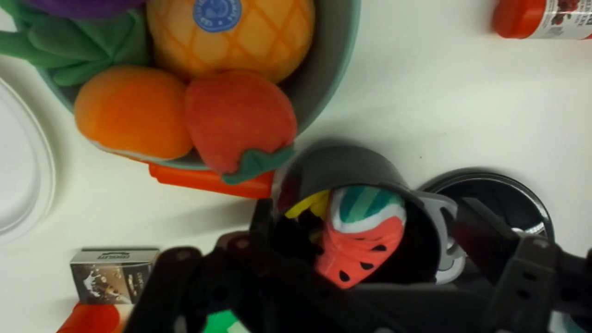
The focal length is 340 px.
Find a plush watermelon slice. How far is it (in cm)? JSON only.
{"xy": [365, 235], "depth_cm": 20.7}
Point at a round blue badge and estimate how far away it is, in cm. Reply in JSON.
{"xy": [217, 14], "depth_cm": 16.4}
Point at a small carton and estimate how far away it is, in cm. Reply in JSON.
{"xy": [113, 279], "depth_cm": 30.8}
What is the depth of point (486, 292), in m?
0.291
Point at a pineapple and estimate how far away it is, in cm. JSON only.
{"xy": [236, 46], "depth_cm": 16.9}
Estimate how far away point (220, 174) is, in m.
0.161
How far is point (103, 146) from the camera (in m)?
0.163
